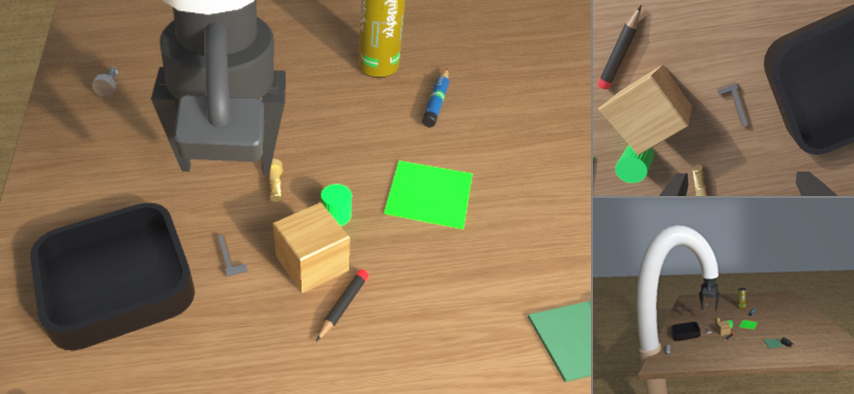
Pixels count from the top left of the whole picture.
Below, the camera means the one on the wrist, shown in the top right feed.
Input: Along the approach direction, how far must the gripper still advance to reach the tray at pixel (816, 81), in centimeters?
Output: about 12 centimeters
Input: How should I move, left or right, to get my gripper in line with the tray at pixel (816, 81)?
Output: right
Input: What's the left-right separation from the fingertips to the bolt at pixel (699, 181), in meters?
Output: left 0.04 meters
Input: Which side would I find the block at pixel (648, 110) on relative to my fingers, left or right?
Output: left
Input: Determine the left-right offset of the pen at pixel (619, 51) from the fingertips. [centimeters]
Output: left 11 centimeters
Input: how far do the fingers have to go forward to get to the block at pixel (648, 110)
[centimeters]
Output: about 6 centimeters
